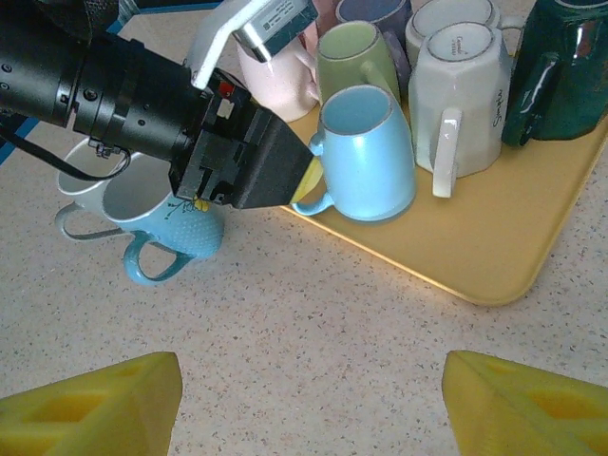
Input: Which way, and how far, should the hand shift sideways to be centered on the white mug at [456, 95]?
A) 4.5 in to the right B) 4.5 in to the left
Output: A) 4.5 in to the right
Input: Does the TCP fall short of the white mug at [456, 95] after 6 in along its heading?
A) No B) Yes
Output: B) Yes
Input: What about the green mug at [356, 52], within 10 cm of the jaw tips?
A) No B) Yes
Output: A) No
